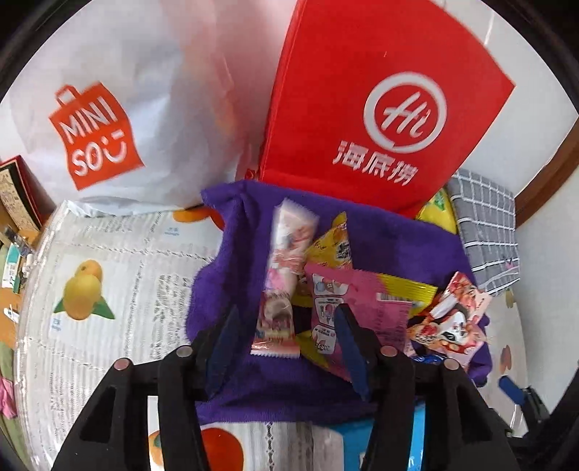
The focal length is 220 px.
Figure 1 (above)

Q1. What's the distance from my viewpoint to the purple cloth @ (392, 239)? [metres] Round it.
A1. 0.27 meters

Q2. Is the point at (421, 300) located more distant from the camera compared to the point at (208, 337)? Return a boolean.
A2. true

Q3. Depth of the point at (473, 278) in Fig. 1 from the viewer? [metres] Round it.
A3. 0.24 meters

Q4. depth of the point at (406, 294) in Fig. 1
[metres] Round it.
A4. 0.14 meters

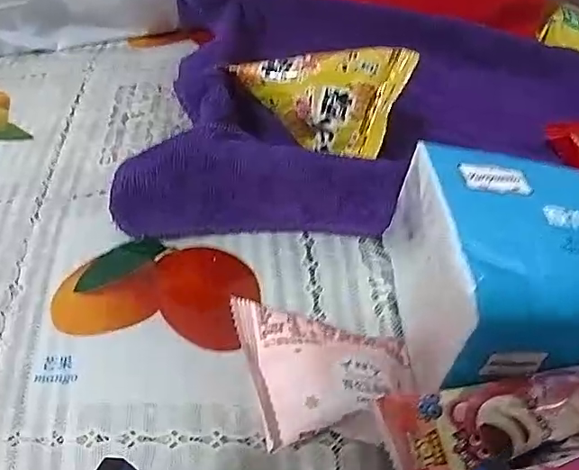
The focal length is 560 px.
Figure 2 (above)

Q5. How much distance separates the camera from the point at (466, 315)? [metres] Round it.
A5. 0.16 meters

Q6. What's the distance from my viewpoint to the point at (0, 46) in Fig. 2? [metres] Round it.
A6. 0.34 meters

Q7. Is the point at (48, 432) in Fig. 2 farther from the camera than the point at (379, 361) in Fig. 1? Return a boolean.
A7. true

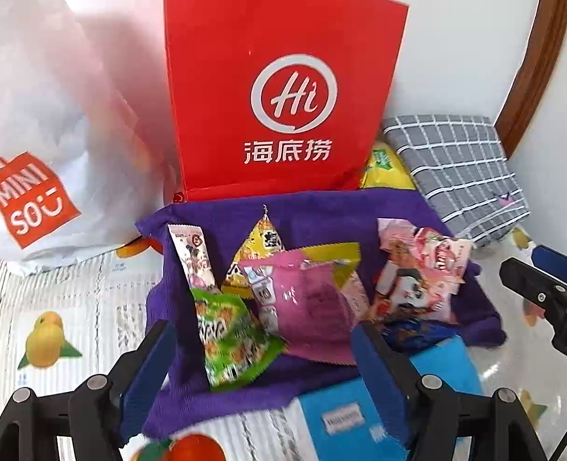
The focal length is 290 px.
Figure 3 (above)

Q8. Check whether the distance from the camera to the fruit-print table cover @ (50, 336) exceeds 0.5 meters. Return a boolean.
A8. false

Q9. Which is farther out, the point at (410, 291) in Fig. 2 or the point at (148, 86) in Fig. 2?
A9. the point at (148, 86) in Fig. 2

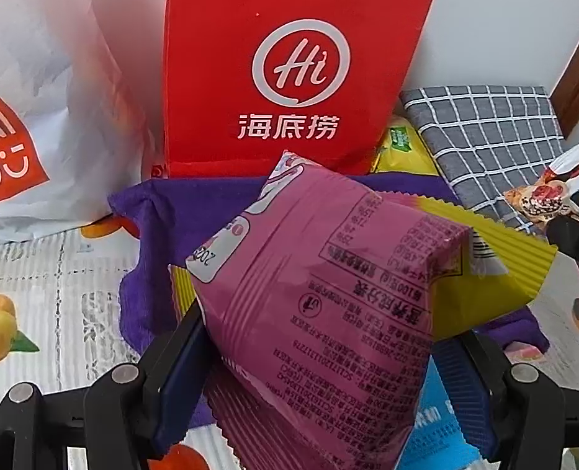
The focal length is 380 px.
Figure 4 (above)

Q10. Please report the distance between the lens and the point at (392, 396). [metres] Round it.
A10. 0.08 meters

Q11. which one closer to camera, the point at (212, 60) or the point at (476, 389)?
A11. the point at (476, 389)

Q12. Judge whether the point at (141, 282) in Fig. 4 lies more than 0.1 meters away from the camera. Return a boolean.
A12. true

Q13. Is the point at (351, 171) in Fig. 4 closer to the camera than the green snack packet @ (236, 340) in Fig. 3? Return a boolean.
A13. false

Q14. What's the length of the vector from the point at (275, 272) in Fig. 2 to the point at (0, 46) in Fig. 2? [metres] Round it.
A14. 0.27 meters

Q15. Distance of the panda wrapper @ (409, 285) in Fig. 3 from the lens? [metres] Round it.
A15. 0.22 meters

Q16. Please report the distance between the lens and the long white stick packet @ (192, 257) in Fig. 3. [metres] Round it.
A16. 0.26 meters

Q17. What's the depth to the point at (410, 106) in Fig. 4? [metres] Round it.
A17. 0.44 meters

